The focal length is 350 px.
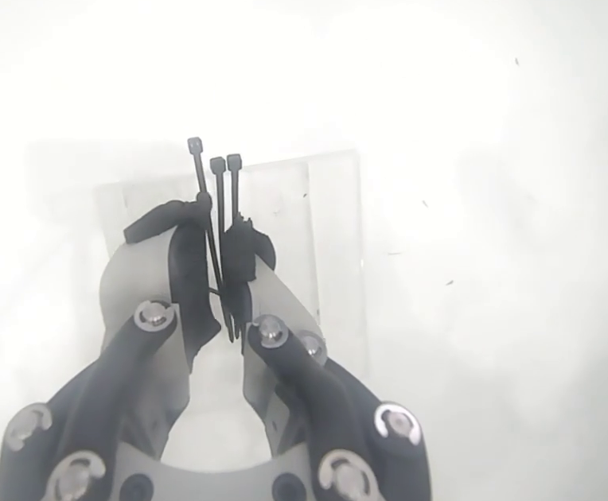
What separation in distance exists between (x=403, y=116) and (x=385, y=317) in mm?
103

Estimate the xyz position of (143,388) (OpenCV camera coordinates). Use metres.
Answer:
(-0.037, 0.032, 0.075)

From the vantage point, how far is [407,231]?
199mm

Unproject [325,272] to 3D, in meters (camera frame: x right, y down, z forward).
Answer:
(0.008, 0.011, 0.188)

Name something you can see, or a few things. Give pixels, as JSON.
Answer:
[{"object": "clear shallow tray", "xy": [332, 237]}]

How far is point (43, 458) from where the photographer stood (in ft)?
0.188

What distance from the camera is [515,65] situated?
199 millimetres

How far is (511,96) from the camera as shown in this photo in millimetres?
203

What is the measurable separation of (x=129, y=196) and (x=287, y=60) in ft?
0.307

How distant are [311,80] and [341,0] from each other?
0.036 metres

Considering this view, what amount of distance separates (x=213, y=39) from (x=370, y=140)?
0.283ft

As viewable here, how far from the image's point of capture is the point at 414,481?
0.074 m

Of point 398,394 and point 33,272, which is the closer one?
point 33,272

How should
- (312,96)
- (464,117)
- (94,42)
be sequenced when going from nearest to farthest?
(94,42) → (312,96) → (464,117)

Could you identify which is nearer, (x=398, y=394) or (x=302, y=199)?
(x=302, y=199)

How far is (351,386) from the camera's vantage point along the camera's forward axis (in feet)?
0.293

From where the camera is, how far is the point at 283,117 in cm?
16.3

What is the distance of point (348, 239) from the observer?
0.619 ft
